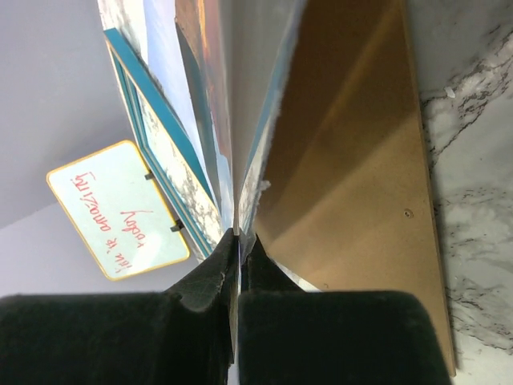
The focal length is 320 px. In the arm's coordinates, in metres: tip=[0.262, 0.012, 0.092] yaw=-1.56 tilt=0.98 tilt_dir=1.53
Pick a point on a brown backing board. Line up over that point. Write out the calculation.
Brown backing board: pixel (345, 216)
Going straight down, the gripper lands at: (360, 172)
Offset right in the picture: about -0.001 m
Offset up in the picture: about -0.043 m
Picture right, in the arm's axes = (cos(yaw), sin(yaw)) = (cos(-1.56), sin(-1.56)) = (0.011, -1.000)
Picture up, in the arm's axes = (-sin(yaw), cos(yaw)) = (1.000, 0.011)
Move = offset right * picture right + offset up * picture up = -0.001 * (0.011, -1.000) + (-0.043) * (1.000, 0.011) = (-0.043, 0.001) m
New position = tip + move = (0.262, 0.012) + (-0.043, 0.001) = (0.219, 0.013) m
Length of the move = sqrt((-0.043)^2 + 0.001^2) = 0.043 m
Lined up before the move (within 0.02 m)? 0.043 >= 0.02, so no
